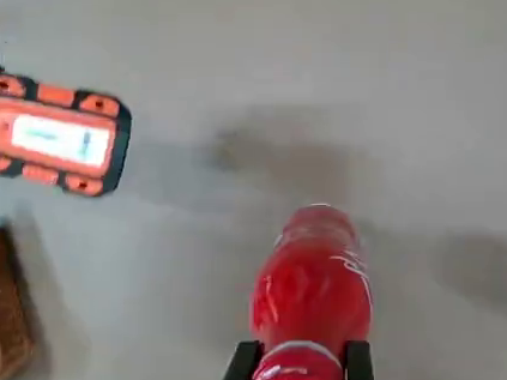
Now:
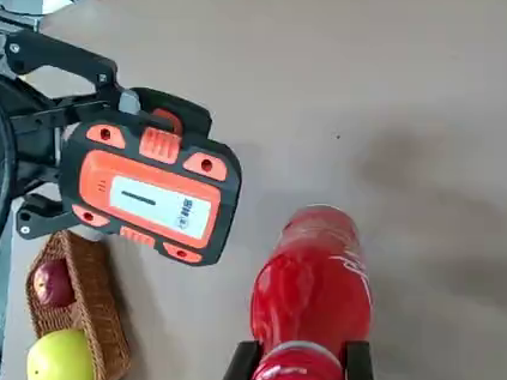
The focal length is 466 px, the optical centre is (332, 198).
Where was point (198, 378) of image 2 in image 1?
[100, 363]
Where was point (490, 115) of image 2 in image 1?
[361, 127]
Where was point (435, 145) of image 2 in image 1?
[315, 151]
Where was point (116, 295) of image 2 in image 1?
[18, 282]
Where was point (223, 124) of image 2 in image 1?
hidden
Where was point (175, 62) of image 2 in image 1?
[78, 48]
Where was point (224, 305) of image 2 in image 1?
[125, 293]
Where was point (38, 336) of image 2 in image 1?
out of view
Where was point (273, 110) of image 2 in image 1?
[173, 106]
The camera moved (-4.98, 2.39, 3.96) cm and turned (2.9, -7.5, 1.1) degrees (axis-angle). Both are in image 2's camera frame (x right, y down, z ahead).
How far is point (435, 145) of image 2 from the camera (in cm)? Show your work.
Same point in image 1: (315, 151)
Lens distortion: small
With the camera's turn undone = (315, 151) rotated by (-2.9, 7.5, -1.1) degrees = (375, 174)
Disparity in x = 375 - 435 = -60 px
Pixels from centre = 375 - 332 = 43 px
Depth = (focal length × move right - pixels from centre × move ahead) / disparity = (466 × (-4.98) - 43 × 3.96) / (-60) = (-2320.68 - 170.28) / (-60) = -2490.96 / (-60) = 41.5 cm
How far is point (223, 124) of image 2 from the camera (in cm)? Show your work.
Same point in image 1: hidden, so can't triangulate
Depth by eye ≈ 59.9 cm
